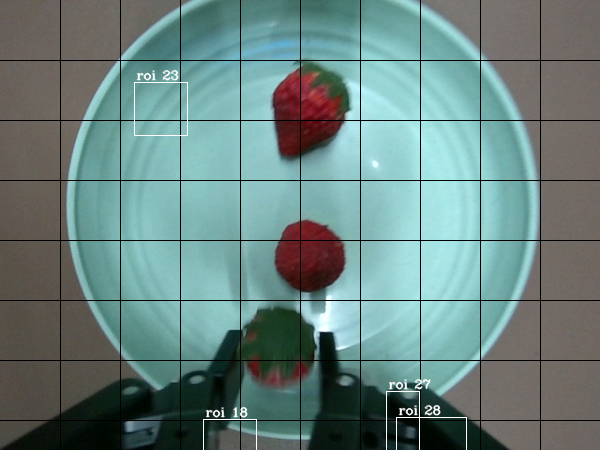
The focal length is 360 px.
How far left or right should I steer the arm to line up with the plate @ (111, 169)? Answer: Left: 75 mm
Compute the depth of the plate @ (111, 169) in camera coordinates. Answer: 161 mm
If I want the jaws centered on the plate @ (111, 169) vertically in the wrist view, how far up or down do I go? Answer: Up: 89 mm
